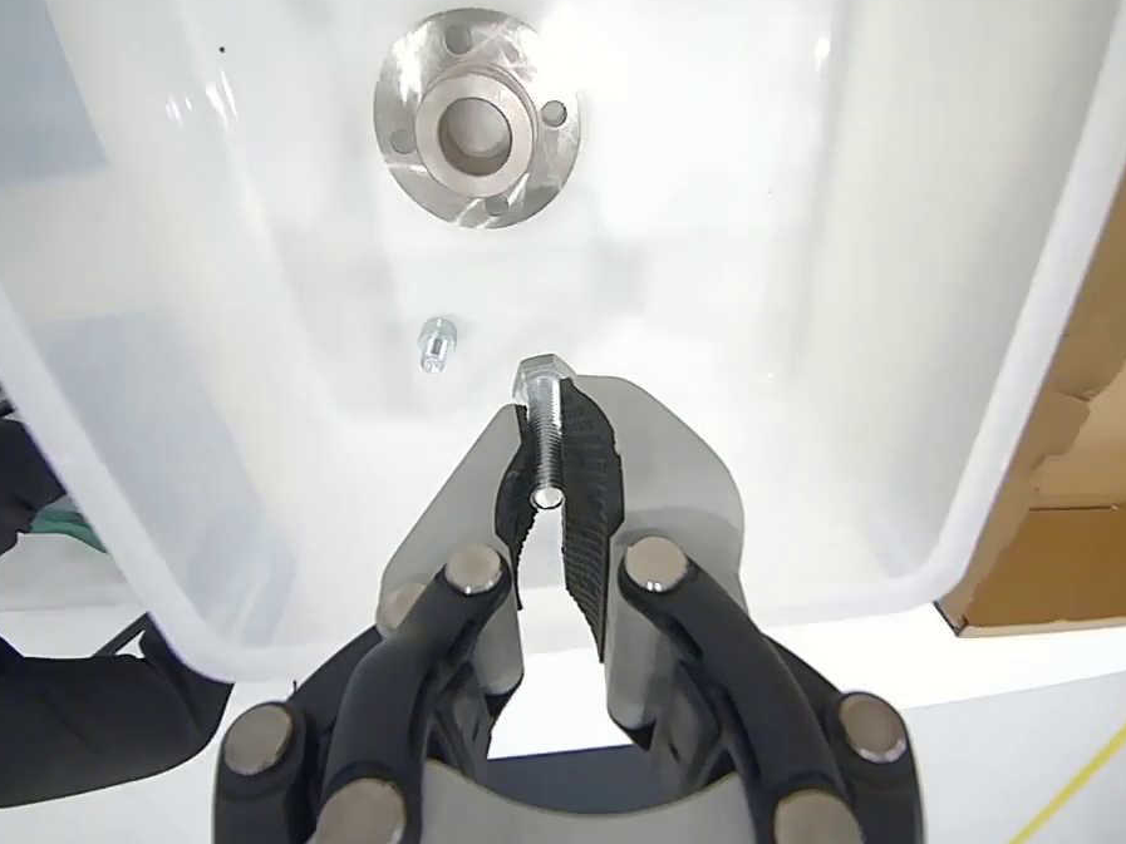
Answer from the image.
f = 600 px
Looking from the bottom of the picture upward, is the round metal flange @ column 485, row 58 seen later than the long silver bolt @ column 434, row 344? yes
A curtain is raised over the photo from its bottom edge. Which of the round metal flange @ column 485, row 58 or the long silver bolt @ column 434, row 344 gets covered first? the long silver bolt
